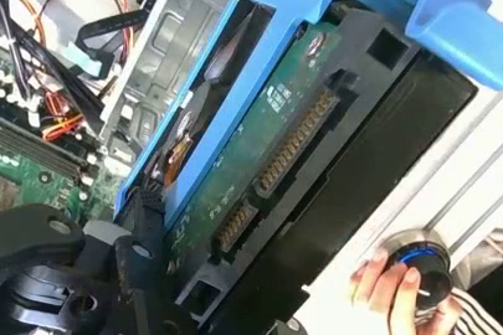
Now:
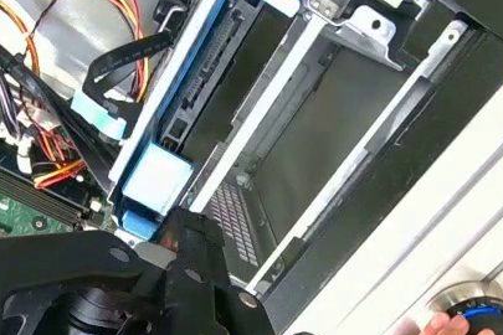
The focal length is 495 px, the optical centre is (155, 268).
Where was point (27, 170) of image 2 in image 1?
[36, 124]
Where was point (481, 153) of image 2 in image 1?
hidden
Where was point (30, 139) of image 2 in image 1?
[39, 98]
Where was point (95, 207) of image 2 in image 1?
[91, 161]
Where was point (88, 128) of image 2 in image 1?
[86, 89]
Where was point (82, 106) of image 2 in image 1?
[80, 57]
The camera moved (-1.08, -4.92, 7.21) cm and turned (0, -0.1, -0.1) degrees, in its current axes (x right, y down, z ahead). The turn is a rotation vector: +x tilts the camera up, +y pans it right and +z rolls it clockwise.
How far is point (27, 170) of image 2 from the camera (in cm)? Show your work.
Match in image 1: (36, 124)
Lens distortion: small
With the camera's turn undone = (36, 124) rotated by (0, 0.1, 0.1) degrees = (37, 124)
Disparity in y = 124 - 170 = -46 px
Pixels from centre = 124 - 268 = -144 px
Depth = (focal length * move down - pixels from centre * move ahead) / disparity = (495 * (-4.92) - (-144) * 7.21) / (-46) = (-2435.4 - (-1038.24)) / (-46) = -1397.16 / (-46) = 30.4 cm
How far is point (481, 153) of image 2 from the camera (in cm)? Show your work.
Match in image 1: hidden, so can't triangulate
Depth by eye ~ 36.2 cm
